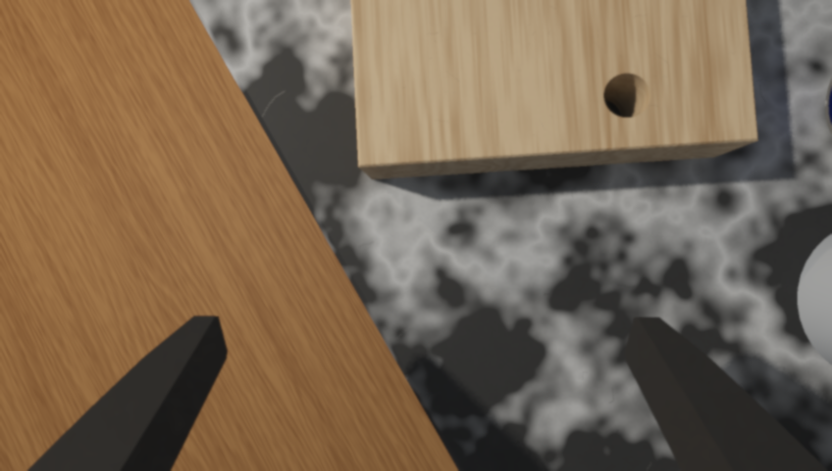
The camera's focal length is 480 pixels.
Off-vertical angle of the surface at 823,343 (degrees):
0°
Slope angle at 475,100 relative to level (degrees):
0°
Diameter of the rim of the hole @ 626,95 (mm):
12 millimetres
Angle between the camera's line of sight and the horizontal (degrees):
85°
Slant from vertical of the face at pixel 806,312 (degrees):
0°
